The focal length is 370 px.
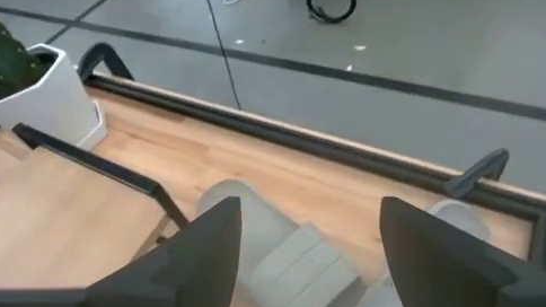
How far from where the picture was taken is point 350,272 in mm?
346

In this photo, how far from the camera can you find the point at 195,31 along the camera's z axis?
2.446 meters

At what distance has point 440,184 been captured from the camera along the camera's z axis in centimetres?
42.2

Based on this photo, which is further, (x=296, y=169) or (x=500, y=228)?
(x=296, y=169)

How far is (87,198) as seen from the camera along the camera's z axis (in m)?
0.346

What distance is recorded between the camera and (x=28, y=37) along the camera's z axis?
2.877 m

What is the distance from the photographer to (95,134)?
1.953 feet

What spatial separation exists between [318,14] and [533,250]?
6.776 feet

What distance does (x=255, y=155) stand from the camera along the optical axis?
1.719 ft

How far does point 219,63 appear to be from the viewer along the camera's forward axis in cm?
215.8

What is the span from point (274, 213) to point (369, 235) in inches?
4.42

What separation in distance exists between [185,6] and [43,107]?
7.921 ft

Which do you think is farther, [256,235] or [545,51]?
[545,51]

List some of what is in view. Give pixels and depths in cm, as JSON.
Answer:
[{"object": "grey slides", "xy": [296, 256], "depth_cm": 35.7}]

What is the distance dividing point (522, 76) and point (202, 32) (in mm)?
1853

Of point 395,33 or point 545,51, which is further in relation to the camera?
point 395,33

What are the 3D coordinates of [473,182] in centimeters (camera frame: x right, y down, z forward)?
(22.0, 3.2, 39.5)

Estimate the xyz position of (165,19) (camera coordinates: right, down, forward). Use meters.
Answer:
(-0.771, -0.959, 2.613)
